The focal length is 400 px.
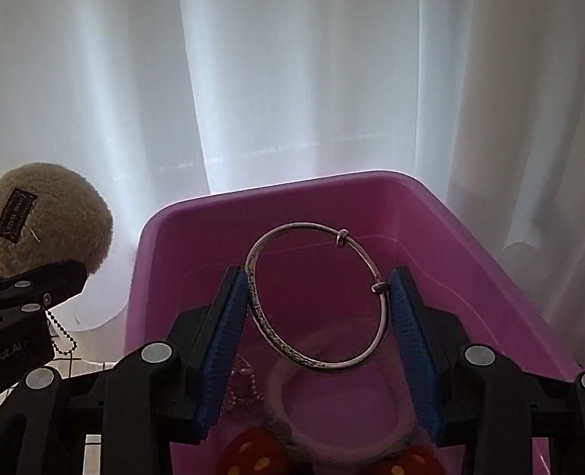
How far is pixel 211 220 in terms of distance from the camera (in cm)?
38.0

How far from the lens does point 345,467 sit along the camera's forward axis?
303 mm

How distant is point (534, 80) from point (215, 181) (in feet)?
1.114

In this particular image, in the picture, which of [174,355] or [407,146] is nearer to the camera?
[174,355]

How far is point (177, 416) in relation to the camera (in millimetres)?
72

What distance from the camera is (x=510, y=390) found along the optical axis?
0.224ft

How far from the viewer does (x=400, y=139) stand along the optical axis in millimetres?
395

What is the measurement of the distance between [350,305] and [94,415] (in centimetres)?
37.6

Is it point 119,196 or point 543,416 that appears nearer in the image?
point 543,416

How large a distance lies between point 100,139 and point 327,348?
318mm

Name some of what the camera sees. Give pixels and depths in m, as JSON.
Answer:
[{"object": "pink plastic bin", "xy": [478, 257], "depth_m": 0.268}, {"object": "fuzzy headband", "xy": [348, 419], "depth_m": 0.373}]

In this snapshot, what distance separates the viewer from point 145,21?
291mm

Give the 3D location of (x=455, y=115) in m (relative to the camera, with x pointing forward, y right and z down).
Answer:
(0.380, 0.170, -0.125)

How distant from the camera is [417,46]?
0.328m

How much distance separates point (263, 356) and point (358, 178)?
0.221 metres

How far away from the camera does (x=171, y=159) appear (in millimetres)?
373

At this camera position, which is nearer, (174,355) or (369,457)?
(174,355)

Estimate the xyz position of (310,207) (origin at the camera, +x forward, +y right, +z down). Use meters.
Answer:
(0.380, 0.017, -0.028)
